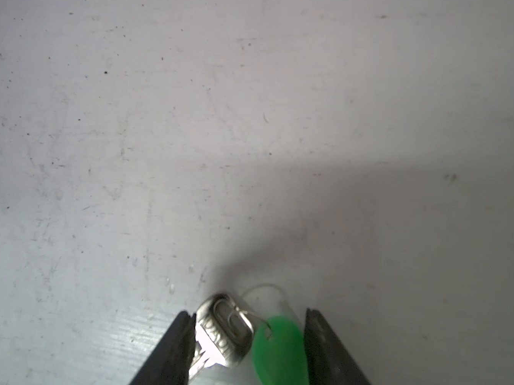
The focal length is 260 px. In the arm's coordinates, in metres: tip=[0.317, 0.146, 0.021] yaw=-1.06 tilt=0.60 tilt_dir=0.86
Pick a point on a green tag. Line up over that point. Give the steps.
Green tag: pixel (277, 349)
Where the gripper would land: (253, 311)
Offset right in the picture ≈ 0.011 m
Offset up in the picture ≈ -0.009 m
Picture right, in the arm's axes = (cos(yaw), sin(yaw)) = (cos(-1.06), sin(-1.06)) = (0.489, -0.872)
Picture up, in the arm's axes = (-sin(yaw), cos(yaw)) = (0.872, 0.489)
Move = offset right * picture right + offset up * picture up = 0.011 * (0.489, -0.872) + (-0.009) * (0.872, 0.489) = (-0.002, -0.014) m
Target = tip + move = (0.317, 0.146) + (-0.002, -0.014) = (0.315, 0.132) m
Distance to move = sqrt((-0.002)^2 + (-0.014)^2) = 0.014 m
Lined up to begin with (within 0.02 m)? 0.014 < 0.02, so yes
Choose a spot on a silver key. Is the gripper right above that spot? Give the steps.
Silver key: pixel (224, 327)
Where the gripper would land: (253, 311)
Offset right in the picture ≈ -0.011 m
Offset up in the picture ≈ -0.006 m
Picture right, in the arm's axes = (cos(yaw), sin(yaw)) = (cos(-1.06), sin(-1.06)) = (0.489, -0.872)
Picture up, in the arm's axes = (-sin(yaw), cos(yaw)) = (0.872, 0.489)
Move = offset right * picture right + offset up * picture up = -0.011 * (0.489, -0.872) + (-0.006) * (0.872, 0.489) = (-0.011, 0.007) m
Target = tip + move = (0.317, 0.146) + (-0.011, 0.007) = (0.306, 0.153) m
Distance to move = sqrt((-0.011)^2 + 0.007^2) = 0.013 m
Lined up (within 0.02 m)? 0.013 < 0.02, so yes
